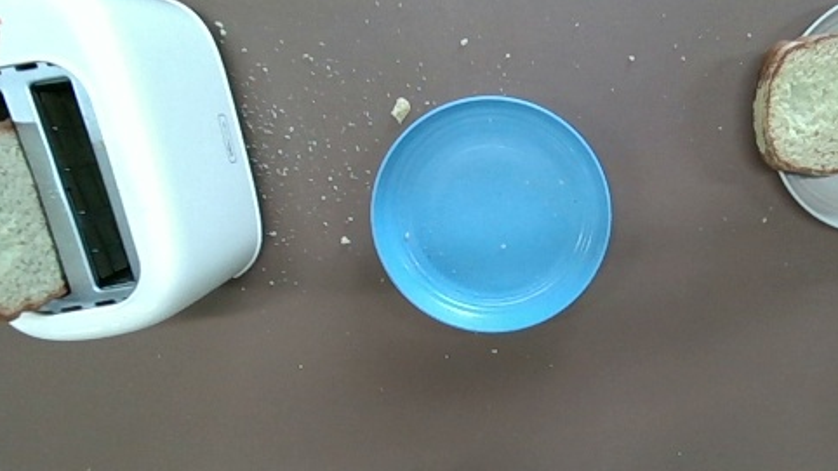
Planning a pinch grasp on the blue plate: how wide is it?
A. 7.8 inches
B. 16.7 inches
A. 7.8 inches
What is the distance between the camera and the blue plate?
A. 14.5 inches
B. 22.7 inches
B. 22.7 inches
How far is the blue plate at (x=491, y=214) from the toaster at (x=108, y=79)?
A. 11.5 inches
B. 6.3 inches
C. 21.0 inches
A. 11.5 inches
